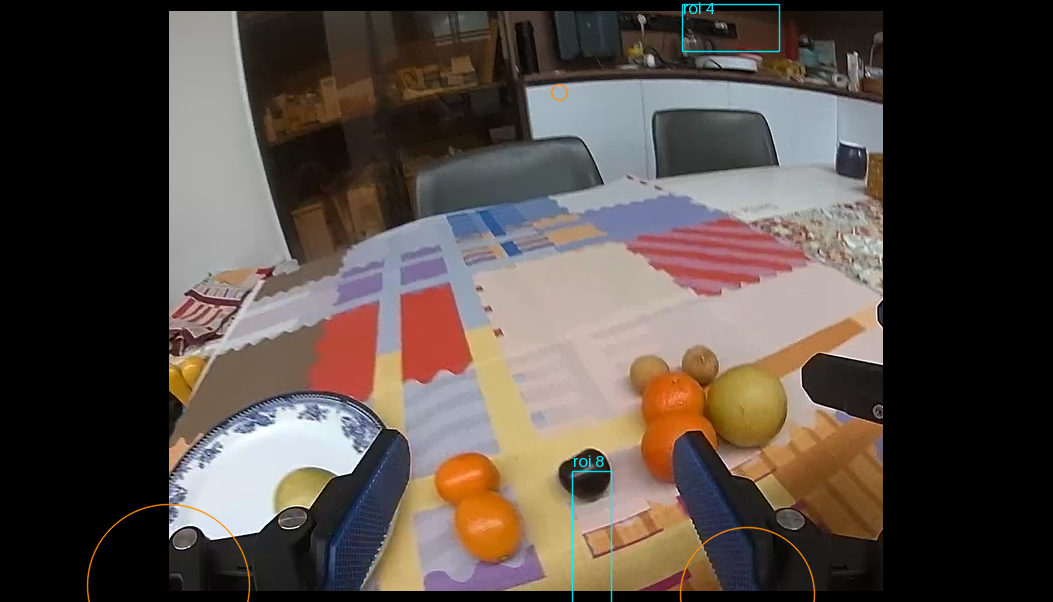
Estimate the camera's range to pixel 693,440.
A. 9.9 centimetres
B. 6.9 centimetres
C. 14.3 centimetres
A

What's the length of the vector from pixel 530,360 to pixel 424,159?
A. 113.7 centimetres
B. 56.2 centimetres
A

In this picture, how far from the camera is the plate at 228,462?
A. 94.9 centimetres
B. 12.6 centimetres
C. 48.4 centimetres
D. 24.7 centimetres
D

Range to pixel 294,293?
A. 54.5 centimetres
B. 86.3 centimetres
A

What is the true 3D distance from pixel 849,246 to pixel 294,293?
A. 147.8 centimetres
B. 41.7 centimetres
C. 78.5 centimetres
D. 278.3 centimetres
C

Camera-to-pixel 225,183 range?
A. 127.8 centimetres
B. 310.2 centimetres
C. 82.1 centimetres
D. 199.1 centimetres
A

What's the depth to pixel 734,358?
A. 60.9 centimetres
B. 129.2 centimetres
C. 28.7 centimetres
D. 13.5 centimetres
C

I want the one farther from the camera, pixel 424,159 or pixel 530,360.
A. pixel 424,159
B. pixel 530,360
A

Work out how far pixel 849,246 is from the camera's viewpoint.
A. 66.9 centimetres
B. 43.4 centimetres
B

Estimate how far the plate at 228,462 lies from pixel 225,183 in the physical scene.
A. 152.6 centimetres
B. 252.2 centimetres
A

